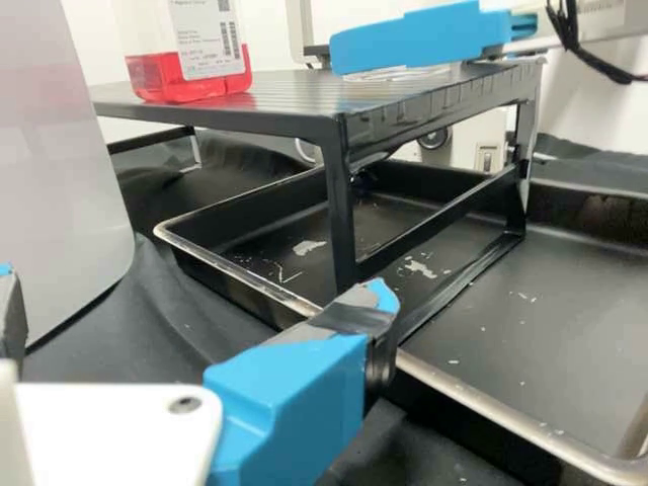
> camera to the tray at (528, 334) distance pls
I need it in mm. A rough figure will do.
290
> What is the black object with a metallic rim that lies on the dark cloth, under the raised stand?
Tray
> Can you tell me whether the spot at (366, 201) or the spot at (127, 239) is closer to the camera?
spot at (127, 239)
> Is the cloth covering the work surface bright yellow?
No, the cloth is black.
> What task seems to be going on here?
Handling a lab container
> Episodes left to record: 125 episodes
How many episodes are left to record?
There are 125 episodes left to record.
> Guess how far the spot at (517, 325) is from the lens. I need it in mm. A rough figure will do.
299
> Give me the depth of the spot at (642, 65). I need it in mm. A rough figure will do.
569
